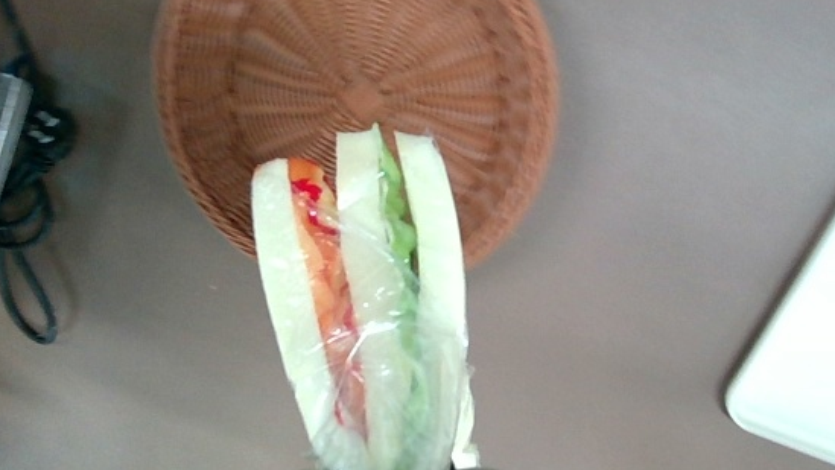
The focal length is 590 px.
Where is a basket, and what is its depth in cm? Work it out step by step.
Pixel: (341, 5)
Edge pixels: (156, 57), (555, 79)
Span in pixels = √((555 - 156)² + (79 - 57)²) = 400 px
True span ≈ 28.7 cm
Depth = focal length · true span / span in pixels = 590 · 28.7 / 400 = 42.3 cm
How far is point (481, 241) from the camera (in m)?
0.443
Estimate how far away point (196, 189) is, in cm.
45.1
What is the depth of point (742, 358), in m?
0.519
